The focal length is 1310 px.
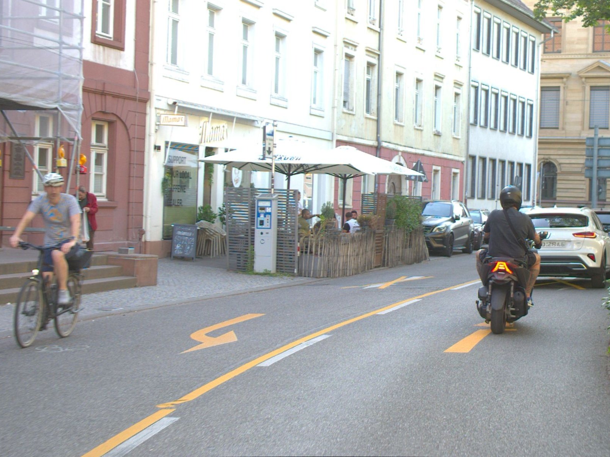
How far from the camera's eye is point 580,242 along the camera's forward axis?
75.3 ft

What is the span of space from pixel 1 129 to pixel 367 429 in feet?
50.4

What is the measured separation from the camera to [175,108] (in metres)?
29.9

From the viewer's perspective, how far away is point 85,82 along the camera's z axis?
839 inches

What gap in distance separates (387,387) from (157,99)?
1890cm

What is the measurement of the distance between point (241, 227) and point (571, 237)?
8.09 m

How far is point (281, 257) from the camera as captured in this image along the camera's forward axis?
2732 centimetres

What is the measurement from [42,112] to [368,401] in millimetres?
12480

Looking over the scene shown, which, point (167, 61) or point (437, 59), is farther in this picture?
point (437, 59)

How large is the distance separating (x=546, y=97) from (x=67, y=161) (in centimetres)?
5033

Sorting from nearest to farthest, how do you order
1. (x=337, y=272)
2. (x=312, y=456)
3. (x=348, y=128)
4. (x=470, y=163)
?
(x=312, y=456) → (x=337, y=272) → (x=348, y=128) → (x=470, y=163)

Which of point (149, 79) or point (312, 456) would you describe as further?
point (149, 79)

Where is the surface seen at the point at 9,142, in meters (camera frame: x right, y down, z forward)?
(-5.00, -1.45, 22.16)

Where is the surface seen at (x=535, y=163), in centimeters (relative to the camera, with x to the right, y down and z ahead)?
(1246, -349, 7042)

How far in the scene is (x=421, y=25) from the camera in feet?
168

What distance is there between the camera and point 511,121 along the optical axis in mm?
65367

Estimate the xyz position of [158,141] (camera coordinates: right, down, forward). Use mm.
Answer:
(-3280, -1922, 29216)

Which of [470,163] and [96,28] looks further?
[470,163]

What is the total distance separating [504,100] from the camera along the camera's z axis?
64.8 m

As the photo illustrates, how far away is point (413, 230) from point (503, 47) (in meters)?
31.7

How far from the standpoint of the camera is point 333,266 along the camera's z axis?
90.7 feet

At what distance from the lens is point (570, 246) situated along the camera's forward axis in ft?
75.2

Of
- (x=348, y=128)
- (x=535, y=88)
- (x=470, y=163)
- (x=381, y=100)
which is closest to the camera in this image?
(x=348, y=128)
